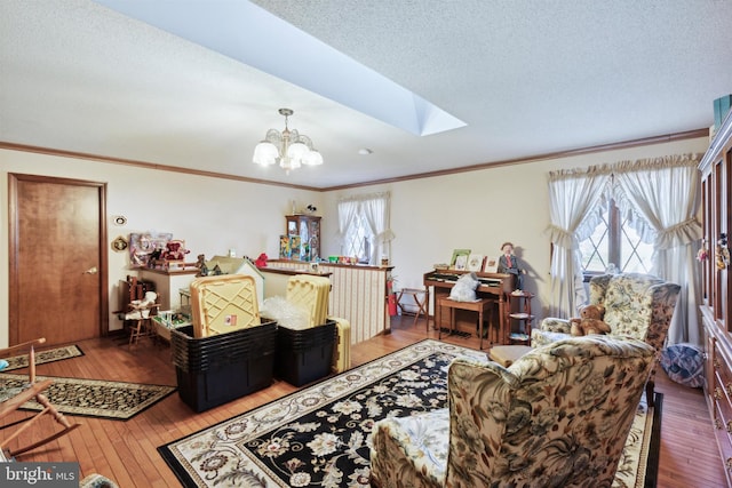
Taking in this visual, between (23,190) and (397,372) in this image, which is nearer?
(397,372)

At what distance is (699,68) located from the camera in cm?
198

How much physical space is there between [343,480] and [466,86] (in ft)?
8.26

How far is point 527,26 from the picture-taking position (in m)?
1.61

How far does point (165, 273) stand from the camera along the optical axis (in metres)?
3.79

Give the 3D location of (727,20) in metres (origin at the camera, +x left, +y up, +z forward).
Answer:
(-1.72, 1.06, 1.55)

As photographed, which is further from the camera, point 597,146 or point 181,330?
point 597,146

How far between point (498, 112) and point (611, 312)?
1963 millimetres

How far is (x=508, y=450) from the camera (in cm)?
85

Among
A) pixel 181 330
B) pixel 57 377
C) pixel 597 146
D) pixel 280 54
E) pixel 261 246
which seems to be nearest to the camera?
pixel 280 54

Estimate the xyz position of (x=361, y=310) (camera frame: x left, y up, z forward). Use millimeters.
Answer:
(54, -888, 4383)

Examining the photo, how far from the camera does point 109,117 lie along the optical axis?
2.82m

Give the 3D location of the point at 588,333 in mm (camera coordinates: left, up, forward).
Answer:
(-1722, -691, 2535)

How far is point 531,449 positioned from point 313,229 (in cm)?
604

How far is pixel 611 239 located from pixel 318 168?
3.91 metres

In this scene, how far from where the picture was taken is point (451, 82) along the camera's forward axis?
220 cm

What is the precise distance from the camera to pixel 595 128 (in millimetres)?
3115

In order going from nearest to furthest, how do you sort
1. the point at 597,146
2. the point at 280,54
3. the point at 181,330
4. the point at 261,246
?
the point at 280,54 < the point at 181,330 < the point at 597,146 < the point at 261,246

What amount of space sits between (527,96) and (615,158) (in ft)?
6.72

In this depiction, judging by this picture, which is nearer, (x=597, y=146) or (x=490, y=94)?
(x=490, y=94)

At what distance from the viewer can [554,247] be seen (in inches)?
160

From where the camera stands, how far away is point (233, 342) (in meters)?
2.44

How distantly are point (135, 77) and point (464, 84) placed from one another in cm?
215
